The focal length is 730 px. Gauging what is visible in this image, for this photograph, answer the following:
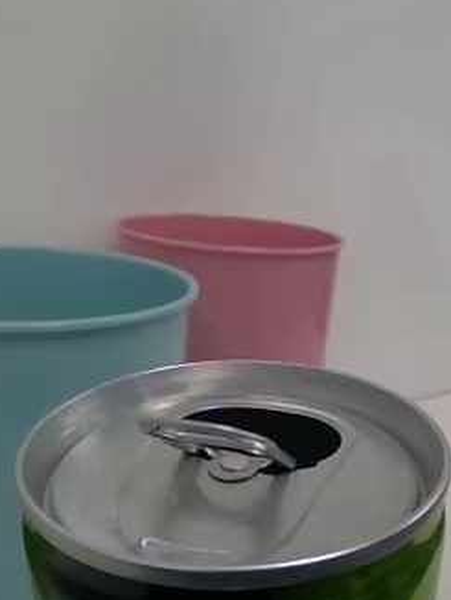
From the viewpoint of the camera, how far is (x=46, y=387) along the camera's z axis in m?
0.26

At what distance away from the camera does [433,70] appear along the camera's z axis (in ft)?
2.33

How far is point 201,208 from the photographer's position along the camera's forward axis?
0.60 metres

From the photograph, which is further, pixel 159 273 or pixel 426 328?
pixel 426 328

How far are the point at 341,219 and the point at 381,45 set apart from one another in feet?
0.51

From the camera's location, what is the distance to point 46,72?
507 mm

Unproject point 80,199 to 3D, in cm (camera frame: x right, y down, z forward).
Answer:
(-10.5, -7.1, 54.0)

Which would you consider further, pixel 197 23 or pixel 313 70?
pixel 313 70

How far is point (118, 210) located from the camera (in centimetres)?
55.9

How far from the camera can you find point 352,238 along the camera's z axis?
0.71 m

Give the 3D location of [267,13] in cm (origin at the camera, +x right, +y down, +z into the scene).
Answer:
(3.4, -22.1, 59.3)

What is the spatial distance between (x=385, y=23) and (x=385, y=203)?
0.16 m

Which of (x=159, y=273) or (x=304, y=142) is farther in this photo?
(x=304, y=142)

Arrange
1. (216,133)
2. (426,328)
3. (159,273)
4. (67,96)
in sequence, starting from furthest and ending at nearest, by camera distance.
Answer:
(426,328) → (216,133) → (67,96) → (159,273)

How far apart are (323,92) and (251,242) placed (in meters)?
0.15

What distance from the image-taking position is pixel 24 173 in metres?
0.51

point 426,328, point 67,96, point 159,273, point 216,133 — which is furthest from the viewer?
point 426,328

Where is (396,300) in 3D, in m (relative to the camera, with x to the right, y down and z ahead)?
(0.181, 0.002, 0.764)

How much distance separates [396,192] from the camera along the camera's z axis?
724 mm

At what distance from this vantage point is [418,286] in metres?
0.78

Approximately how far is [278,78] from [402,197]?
0.629 ft

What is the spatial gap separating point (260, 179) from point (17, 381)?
40.4 centimetres

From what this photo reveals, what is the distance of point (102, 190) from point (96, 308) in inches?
6.77
